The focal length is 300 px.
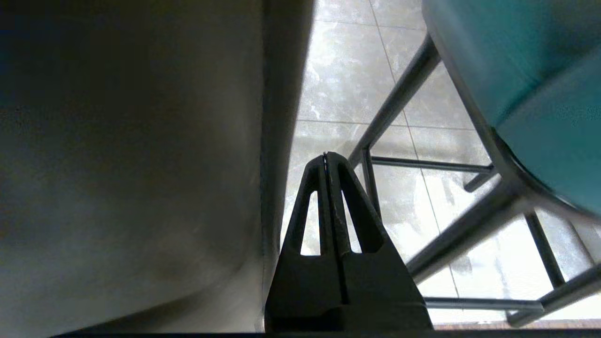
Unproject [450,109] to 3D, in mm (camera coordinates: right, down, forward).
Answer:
(557, -224, 1126)

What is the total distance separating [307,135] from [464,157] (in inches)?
20.74

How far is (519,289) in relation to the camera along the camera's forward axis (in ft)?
2.49

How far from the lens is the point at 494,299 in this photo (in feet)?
1.99

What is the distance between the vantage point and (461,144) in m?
1.03

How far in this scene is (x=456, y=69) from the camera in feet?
1.04

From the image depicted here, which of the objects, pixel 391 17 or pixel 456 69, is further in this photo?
pixel 391 17

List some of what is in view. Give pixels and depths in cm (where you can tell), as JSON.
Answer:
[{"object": "grey stool", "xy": [117, 140]}, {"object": "teal stool", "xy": [540, 70], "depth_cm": 22.8}]

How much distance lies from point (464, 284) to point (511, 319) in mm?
115

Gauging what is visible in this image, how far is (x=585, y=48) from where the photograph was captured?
0.21 metres

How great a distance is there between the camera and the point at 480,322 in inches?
27.64

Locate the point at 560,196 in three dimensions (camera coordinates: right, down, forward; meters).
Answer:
(0.206, 0.022, 0.240)

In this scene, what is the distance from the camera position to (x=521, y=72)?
0.24 metres

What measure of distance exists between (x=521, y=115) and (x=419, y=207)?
2.205 ft

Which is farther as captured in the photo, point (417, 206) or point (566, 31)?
point (417, 206)

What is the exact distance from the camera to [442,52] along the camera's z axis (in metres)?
0.35

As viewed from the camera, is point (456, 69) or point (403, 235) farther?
point (403, 235)

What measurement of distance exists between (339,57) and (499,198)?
3.348 ft
